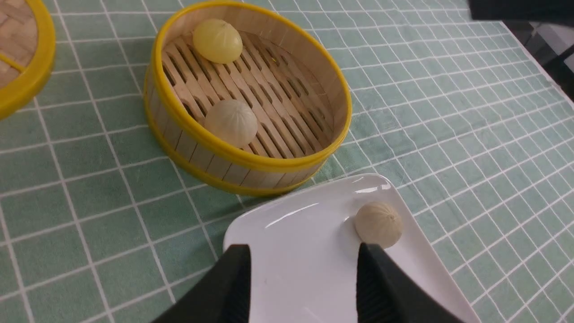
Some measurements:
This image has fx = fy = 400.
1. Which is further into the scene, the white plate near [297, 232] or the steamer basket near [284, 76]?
the steamer basket
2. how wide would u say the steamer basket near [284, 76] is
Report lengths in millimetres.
roughly 198 mm
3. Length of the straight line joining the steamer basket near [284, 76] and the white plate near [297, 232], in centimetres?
roughly 19.5 cm
